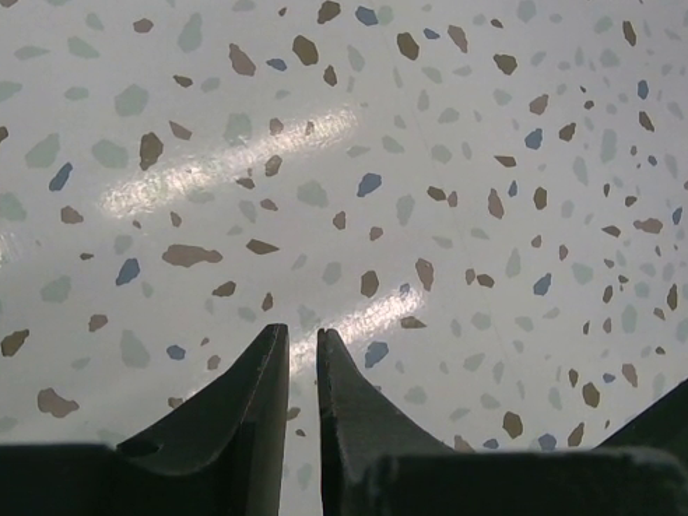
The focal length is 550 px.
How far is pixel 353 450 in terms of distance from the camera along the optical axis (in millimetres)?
70

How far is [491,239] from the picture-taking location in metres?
0.37

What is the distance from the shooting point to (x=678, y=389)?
0.43 metres

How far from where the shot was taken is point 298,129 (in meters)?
0.32

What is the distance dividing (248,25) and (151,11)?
0.05 meters

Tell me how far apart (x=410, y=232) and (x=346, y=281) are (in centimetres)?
5.3

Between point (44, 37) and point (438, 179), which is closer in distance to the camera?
point (44, 37)

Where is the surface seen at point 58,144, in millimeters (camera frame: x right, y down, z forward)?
(-145, -57, 269)

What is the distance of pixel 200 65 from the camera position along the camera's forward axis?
298 millimetres

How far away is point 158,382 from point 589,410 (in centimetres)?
29.5

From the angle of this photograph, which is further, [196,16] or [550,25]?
[550,25]

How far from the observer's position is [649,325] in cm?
41.8

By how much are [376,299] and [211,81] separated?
0.16 m

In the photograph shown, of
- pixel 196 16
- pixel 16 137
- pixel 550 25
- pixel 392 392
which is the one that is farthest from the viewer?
pixel 550 25

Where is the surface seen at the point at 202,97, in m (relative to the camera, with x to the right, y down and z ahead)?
(-0.079, -0.089, 0.298)

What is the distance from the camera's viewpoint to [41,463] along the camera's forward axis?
0.03m

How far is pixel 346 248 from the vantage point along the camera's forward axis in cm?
32.6

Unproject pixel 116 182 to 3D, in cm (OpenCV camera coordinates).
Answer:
(-11.8, -3.9, 27.9)

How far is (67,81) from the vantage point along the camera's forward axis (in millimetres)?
272

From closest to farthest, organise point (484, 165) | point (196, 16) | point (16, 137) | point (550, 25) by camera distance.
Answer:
point (16, 137) → point (196, 16) → point (484, 165) → point (550, 25)

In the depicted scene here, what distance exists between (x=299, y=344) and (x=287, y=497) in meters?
0.09

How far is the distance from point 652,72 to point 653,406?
261mm

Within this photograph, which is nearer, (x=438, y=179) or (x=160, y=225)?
(x=160, y=225)
